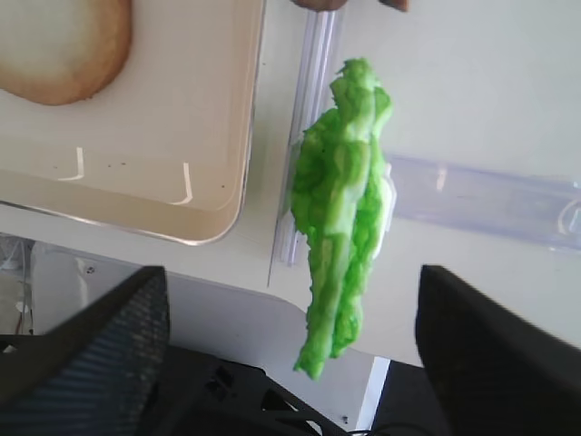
Is the closest approach of the TCP's axis to the lettuce at (340, 209) within 1 centimetre? Write 1 for yes and 0 for no.
0
How much further along its pointing direction must the tool tip go to reach the level of the lettuce at (340, 209)?
about 0.7 centimetres
